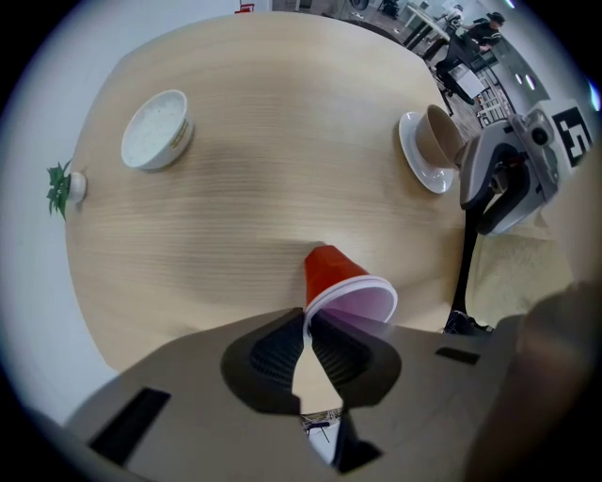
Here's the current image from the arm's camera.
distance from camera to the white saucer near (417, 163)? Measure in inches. Depth: 6.9in.
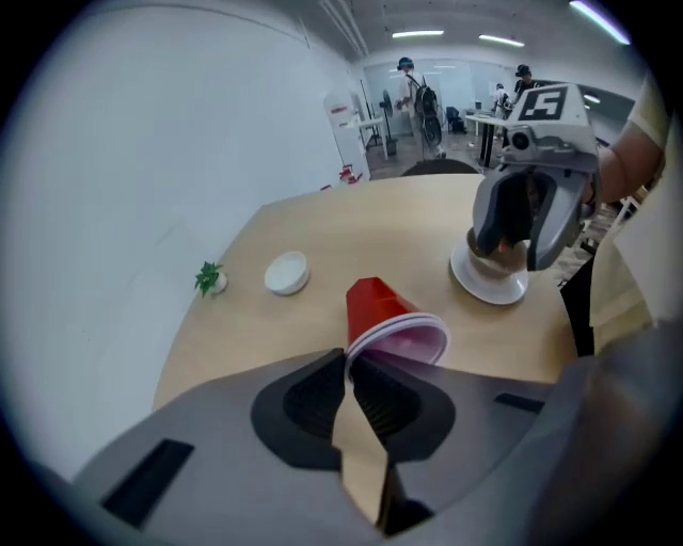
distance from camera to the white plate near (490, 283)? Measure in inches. Depth: 9.0in.
